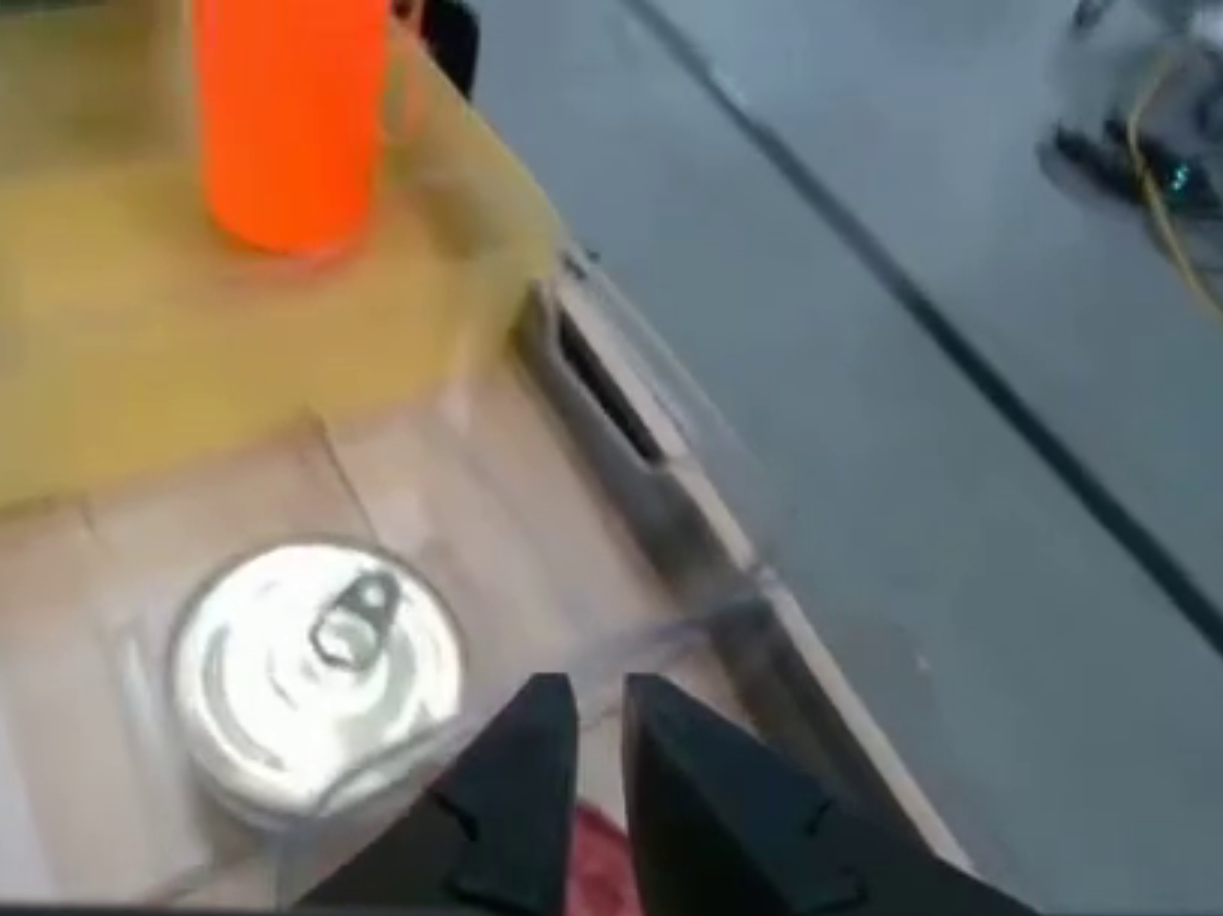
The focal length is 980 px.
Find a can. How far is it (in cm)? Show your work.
Location: (314, 644)
Edge pixels: (179, 720), (455, 628)
Apparent size = √((455 − 179)² + (720 − 628)²) = 291 px
Real size ≈ 8.1 cm
Distance from the camera = focal length × real size / apparent size = 980 × 8.1 / 291 = 27.3 cm
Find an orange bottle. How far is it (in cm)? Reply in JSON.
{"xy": [286, 49], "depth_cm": 34.9}
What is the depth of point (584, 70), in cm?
222.1
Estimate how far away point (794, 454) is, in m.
1.65
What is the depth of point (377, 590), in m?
0.29
